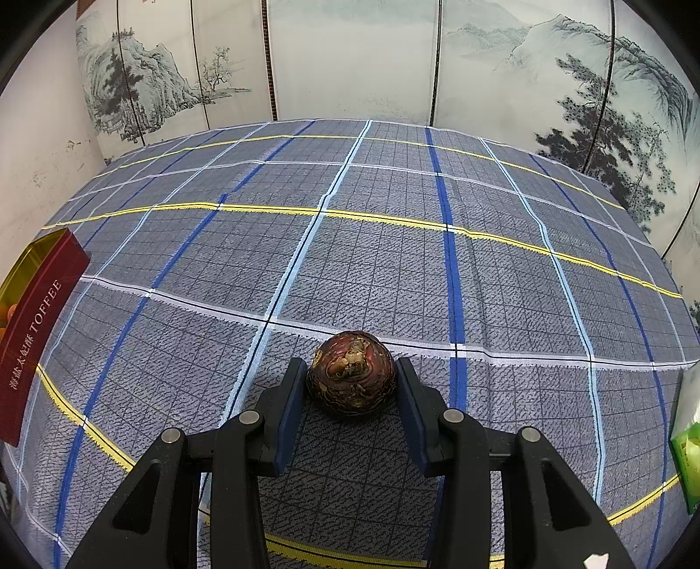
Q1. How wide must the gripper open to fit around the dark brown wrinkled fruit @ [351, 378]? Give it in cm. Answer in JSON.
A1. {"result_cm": 3.6}

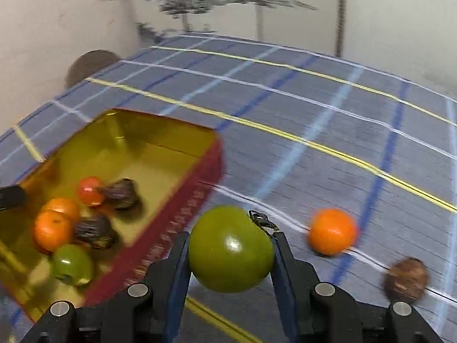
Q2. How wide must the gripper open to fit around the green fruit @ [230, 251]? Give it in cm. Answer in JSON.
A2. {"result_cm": 3.4}

